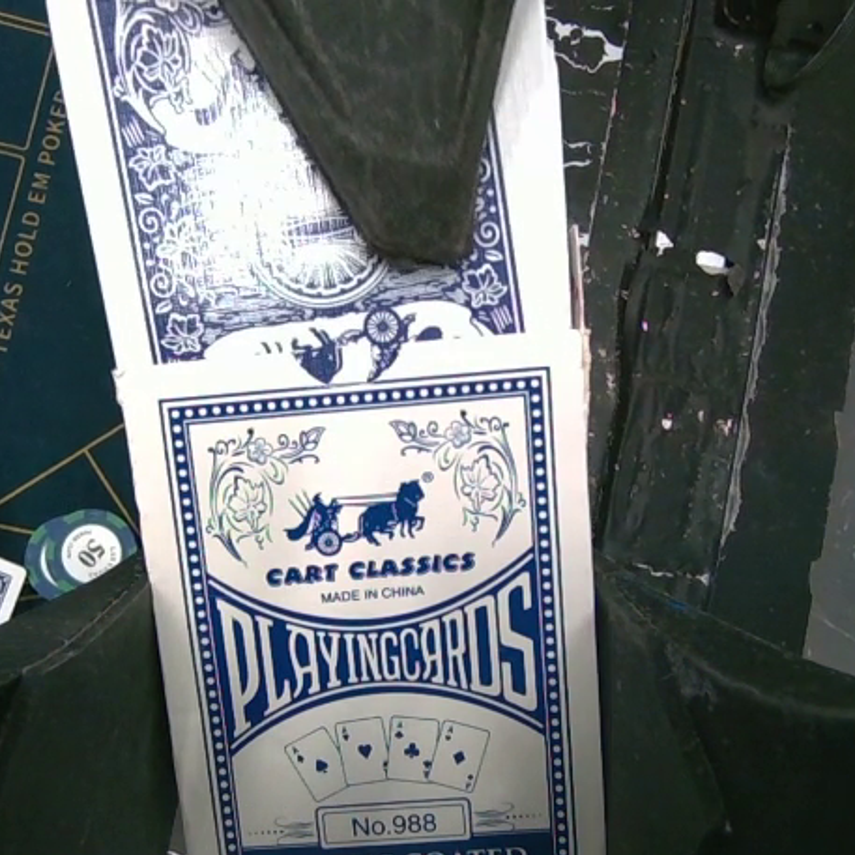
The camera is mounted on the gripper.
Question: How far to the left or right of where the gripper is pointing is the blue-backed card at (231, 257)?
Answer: left: 2.0cm

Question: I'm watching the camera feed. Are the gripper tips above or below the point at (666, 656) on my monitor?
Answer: above

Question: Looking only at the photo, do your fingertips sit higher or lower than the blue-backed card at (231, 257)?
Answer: lower

